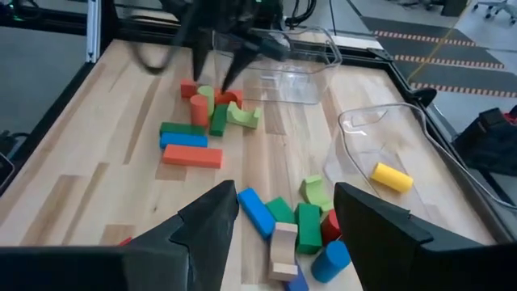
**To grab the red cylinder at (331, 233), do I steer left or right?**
Right.

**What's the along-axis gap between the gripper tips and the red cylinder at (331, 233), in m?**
0.176 m.

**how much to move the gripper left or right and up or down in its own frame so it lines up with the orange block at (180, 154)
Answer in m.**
0.144 m left, then 0.102 m down.

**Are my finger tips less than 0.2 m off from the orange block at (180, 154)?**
No.

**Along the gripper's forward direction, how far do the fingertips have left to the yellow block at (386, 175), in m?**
0.294 m.

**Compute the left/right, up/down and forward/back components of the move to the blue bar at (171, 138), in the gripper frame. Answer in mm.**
165 mm left, then 84 mm down, then 317 mm forward.

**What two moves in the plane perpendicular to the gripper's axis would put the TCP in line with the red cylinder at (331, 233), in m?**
0.076 m right, then 0.163 m down.

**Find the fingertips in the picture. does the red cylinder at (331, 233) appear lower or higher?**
Lower.

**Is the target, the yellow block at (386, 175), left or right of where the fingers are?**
Right.

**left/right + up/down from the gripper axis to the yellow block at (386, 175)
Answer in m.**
0.194 m right, then 0.140 m down.

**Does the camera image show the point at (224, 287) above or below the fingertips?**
Below.

